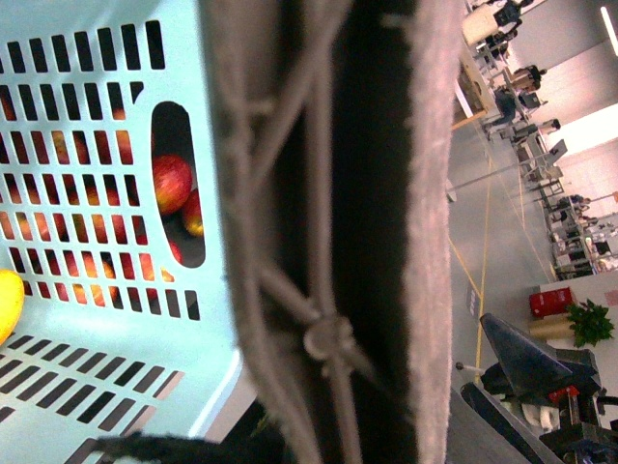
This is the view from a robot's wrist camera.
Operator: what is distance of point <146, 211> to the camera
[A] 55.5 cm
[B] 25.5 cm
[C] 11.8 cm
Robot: B
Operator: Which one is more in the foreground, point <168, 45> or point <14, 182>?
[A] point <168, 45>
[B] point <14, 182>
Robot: A
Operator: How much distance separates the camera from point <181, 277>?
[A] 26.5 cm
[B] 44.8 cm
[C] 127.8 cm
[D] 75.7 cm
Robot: A
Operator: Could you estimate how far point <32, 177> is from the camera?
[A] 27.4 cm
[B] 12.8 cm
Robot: A
